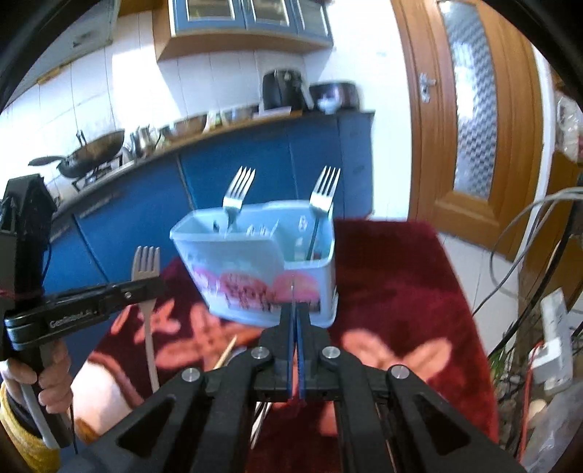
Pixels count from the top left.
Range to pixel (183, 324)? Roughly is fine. The range from the camera to pixel (183, 324) is 30 centimetres.
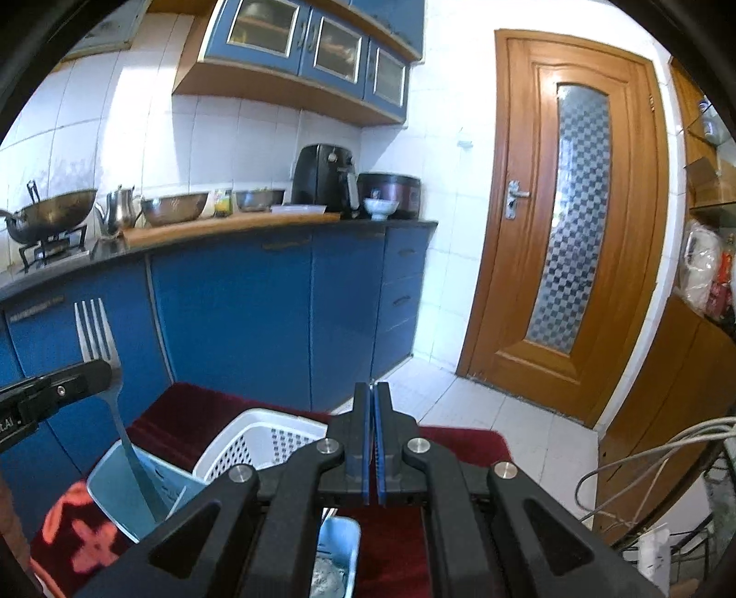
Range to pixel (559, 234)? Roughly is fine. The range from the camera to pixel (559, 234) is 100 centimetres.
